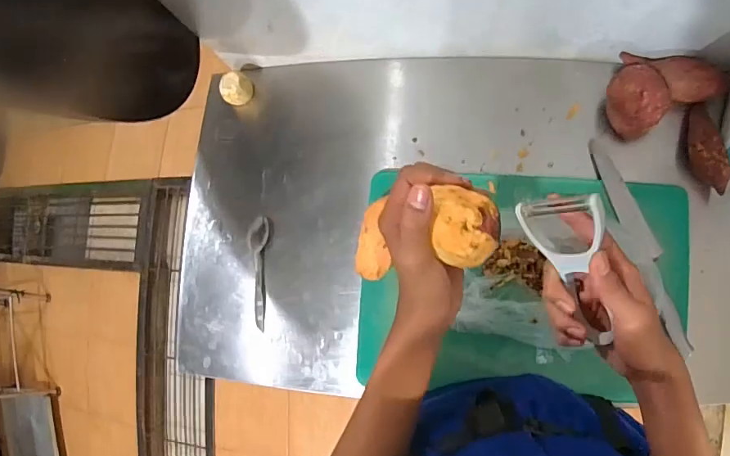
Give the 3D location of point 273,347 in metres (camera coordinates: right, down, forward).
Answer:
(-0.139, 0.175, 0.725)

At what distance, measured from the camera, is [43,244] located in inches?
83.89

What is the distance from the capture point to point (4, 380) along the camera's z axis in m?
1.980

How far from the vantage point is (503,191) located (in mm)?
662

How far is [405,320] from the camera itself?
16.04 inches

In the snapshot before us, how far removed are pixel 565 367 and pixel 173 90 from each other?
0.619 meters

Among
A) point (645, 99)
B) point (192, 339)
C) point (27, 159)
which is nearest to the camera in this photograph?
point (645, 99)

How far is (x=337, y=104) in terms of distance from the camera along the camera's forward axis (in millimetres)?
778

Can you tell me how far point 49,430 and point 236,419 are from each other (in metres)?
0.942

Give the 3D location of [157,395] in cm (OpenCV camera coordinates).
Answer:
(-78.5, 60.3, 167.6)

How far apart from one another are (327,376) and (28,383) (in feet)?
6.253

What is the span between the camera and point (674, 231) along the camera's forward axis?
587mm

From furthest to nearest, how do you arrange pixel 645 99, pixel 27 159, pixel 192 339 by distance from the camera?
pixel 27 159 > pixel 192 339 > pixel 645 99

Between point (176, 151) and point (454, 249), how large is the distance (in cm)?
166.4

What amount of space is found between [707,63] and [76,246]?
7.496 ft

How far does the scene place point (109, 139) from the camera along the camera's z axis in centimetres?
189.4

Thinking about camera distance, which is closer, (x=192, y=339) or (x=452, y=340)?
(x=452, y=340)

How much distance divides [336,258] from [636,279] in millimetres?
456

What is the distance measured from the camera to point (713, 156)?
554 mm

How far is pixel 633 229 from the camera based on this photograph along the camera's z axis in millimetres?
602

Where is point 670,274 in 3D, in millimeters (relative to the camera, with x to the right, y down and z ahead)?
(399, 60, 572)

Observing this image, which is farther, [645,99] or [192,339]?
[192,339]
